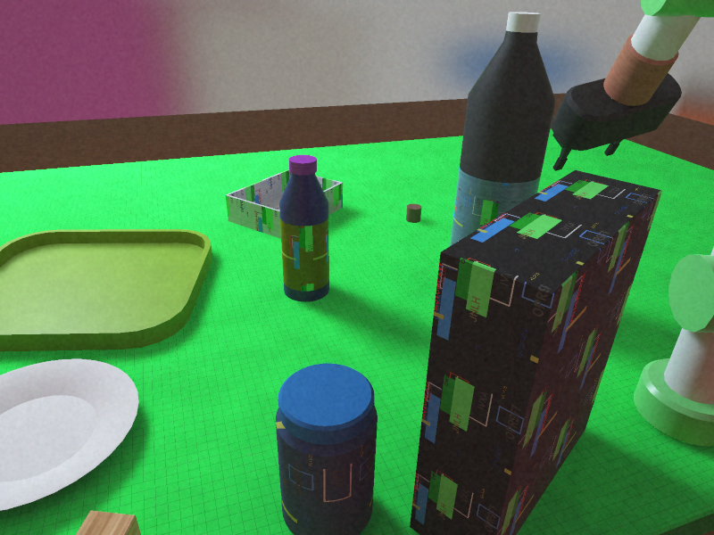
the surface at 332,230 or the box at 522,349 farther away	the surface at 332,230
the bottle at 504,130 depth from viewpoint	0.519 m
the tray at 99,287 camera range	0.634 m
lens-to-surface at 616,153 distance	1.181 m
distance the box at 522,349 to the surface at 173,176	0.878 m
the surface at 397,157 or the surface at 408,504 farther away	the surface at 397,157
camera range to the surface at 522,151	0.527 m
